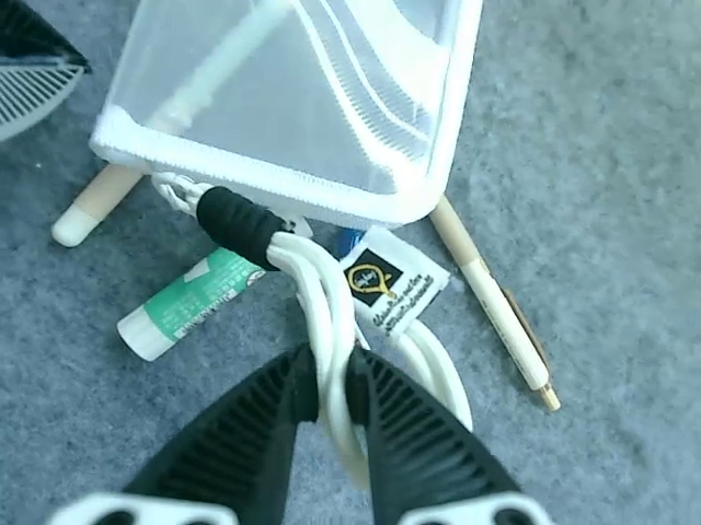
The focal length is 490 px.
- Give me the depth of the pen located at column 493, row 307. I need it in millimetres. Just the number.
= 218
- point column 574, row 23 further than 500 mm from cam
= No.
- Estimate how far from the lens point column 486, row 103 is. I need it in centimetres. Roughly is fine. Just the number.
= 23
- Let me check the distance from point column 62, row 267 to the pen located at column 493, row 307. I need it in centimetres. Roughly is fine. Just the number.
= 18
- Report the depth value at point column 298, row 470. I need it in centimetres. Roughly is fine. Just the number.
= 21
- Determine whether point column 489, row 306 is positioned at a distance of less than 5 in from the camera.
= No.
